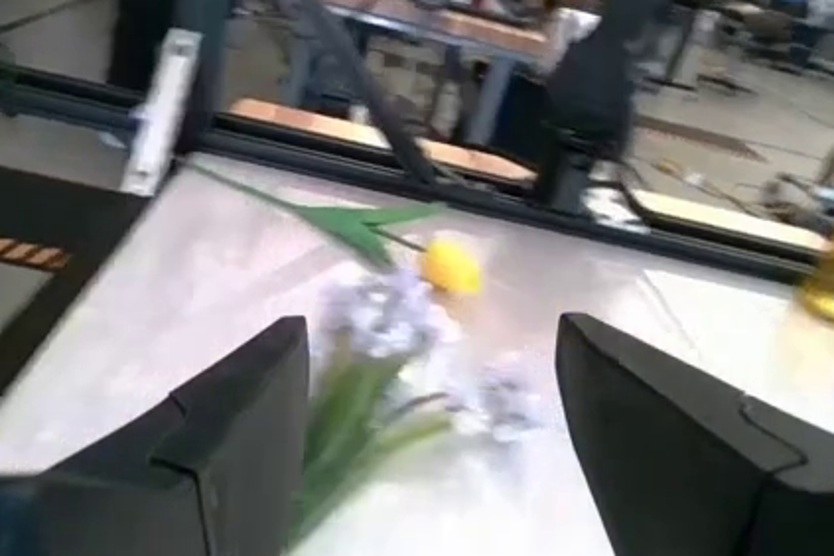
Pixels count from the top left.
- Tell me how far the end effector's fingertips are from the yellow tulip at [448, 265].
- 35.8 centimeters
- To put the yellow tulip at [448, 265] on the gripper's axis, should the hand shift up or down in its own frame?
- down
